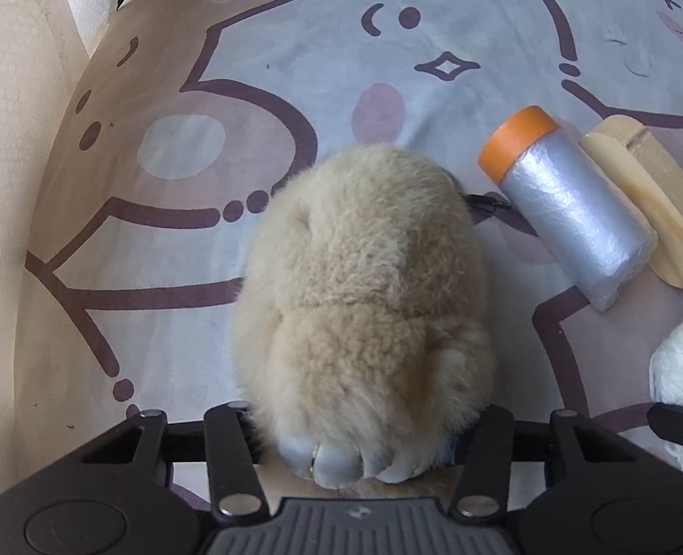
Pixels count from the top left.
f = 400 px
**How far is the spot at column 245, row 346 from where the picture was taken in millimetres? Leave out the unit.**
103

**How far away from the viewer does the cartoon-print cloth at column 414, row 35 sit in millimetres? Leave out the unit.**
224

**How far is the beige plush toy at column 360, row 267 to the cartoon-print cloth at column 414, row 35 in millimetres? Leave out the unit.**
206

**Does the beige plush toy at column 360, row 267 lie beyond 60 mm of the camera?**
Yes

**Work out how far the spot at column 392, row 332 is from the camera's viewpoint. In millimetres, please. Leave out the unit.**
91

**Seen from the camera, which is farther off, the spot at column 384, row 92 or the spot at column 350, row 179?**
spot at column 384, row 92

